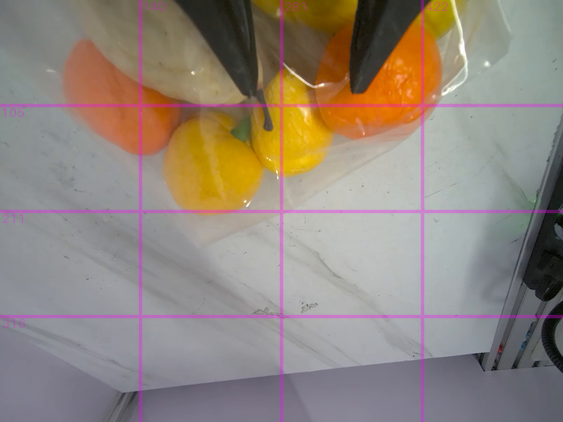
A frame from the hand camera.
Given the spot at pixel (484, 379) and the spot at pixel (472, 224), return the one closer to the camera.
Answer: the spot at pixel (472, 224)
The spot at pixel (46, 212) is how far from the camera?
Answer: about 10.2 inches
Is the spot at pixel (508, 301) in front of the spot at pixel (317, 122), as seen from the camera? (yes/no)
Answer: no
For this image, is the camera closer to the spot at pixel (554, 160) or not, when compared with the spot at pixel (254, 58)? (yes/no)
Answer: no
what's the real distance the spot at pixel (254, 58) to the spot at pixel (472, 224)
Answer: about 9.2 inches
